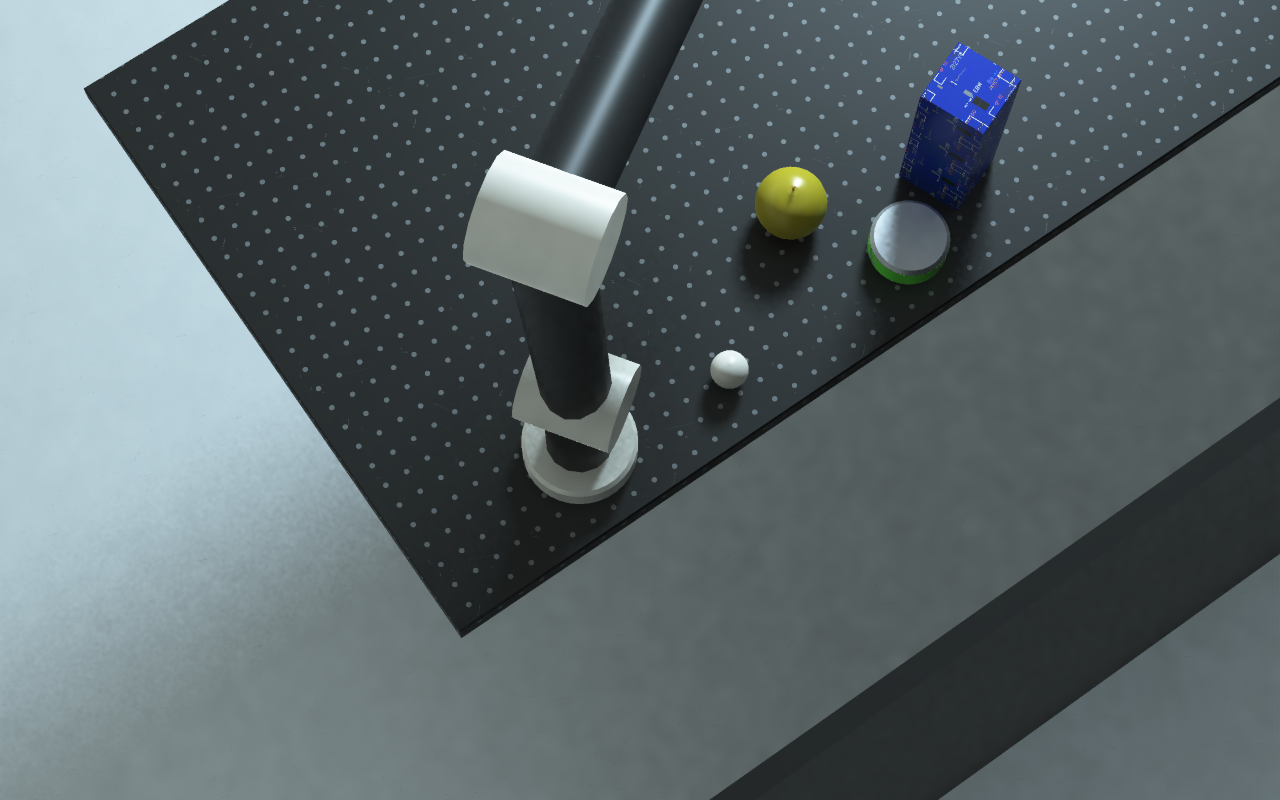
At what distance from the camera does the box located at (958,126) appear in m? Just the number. 2.49
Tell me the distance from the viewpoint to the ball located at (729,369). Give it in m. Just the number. 2.57
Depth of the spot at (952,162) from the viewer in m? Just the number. 2.57
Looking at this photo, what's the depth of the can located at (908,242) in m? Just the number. 2.62
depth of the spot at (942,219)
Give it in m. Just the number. 2.63
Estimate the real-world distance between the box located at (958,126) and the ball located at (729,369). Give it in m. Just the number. 0.34
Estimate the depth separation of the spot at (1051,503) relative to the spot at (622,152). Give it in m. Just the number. 1.61
